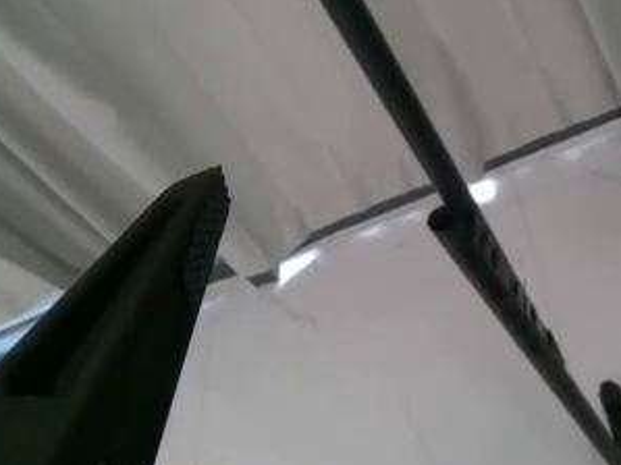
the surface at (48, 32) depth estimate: 1.2 m
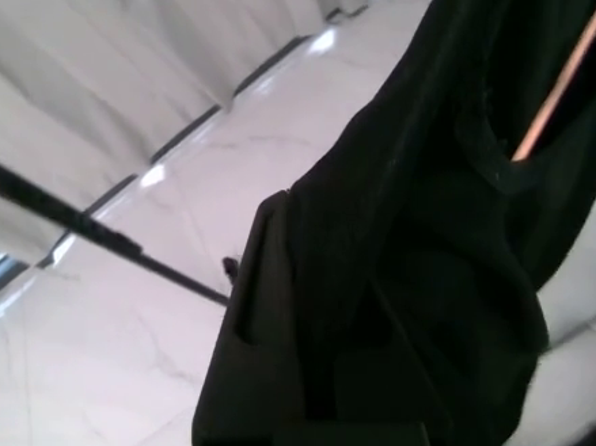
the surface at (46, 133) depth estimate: 1.3 m
